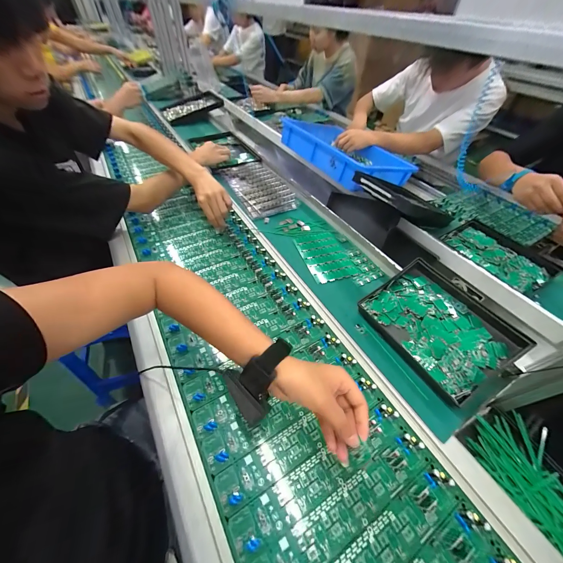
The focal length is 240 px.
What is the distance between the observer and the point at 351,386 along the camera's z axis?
28.6 centimetres

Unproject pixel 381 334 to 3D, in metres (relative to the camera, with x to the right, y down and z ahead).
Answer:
(0.192, 0.101, 0.464)

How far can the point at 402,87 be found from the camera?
3.442ft

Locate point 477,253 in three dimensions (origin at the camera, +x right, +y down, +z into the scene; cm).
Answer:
(49.6, -7.2, 61.6)

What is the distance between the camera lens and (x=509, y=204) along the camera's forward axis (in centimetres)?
85.0

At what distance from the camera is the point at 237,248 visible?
2.101 feet

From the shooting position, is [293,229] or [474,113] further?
[474,113]

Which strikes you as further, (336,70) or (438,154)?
(336,70)

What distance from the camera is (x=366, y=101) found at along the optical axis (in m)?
1.124

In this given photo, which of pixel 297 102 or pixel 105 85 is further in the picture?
pixel 105 85

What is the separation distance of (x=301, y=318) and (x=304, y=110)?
5.542 ft

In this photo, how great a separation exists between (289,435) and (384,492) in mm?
143

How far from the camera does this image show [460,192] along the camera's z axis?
89.7cm

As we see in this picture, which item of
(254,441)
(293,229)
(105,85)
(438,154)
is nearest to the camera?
(254,441)

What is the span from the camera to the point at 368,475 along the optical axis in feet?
1.125

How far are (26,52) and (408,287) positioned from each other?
800mm

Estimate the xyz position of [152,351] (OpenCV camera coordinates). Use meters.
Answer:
(-0.234, 0.127, 0.440)

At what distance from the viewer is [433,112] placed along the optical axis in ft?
3.259

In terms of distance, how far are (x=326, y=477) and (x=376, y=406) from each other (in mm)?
132

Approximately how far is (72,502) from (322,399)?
253mm

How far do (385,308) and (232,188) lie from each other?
2.049 feet

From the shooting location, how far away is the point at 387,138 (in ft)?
3.036

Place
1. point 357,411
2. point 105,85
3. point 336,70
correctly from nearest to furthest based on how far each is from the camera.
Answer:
point 357,411
point 336,70
point 105,85
